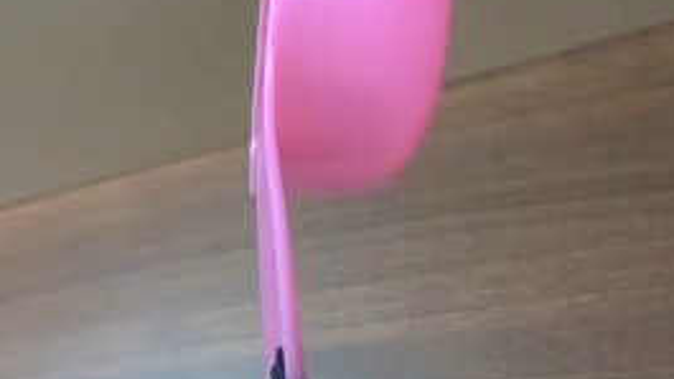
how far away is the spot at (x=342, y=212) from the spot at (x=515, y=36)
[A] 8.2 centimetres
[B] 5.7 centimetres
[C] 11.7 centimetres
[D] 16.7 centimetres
D
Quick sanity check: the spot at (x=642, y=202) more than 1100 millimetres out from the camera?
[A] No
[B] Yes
A
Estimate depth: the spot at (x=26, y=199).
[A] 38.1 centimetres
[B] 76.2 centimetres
B
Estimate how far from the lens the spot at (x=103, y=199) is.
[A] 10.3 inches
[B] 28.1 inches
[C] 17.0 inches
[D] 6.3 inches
B
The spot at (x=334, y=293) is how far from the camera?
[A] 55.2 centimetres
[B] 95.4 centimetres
A
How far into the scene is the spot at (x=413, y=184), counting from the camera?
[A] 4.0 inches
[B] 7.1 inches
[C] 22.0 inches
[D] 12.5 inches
C
